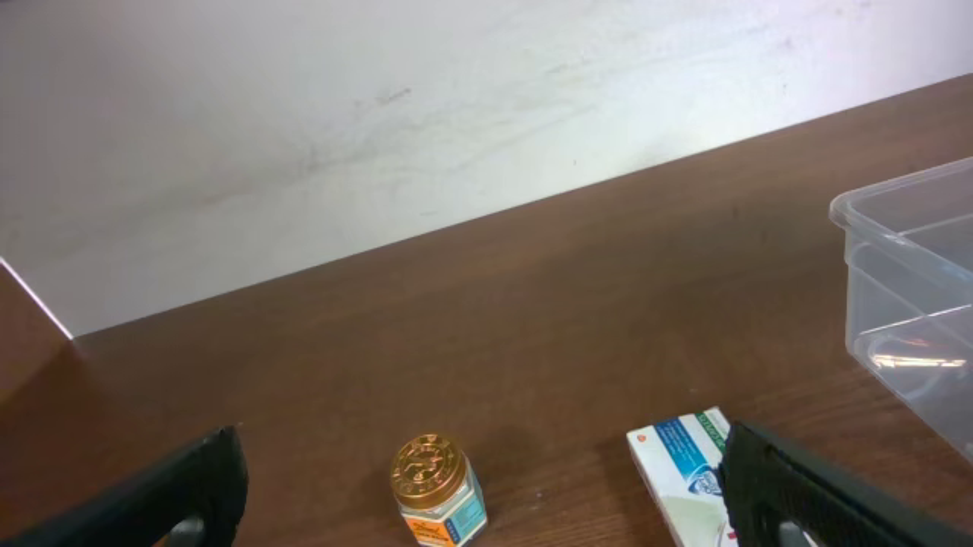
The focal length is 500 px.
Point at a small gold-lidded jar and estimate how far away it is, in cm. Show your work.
Location: (437, 493)
Edges: (400, 507), (475, 477)
Size in the image = sqrt((475 - 400)**2 + (507 - 477)**2) = 81 px
Physical size ~ 3.9 cm
Distance from the camera = focal length * physical size / size in the image = 500 * 3.9 / 81 = 24.1 cm
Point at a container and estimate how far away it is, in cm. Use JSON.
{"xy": [903, 218], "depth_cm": 26.7}
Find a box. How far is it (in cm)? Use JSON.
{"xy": [677, 447], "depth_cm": 24.5}
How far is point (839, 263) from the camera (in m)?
0.371
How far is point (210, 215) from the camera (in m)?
0.592
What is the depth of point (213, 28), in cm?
49.8
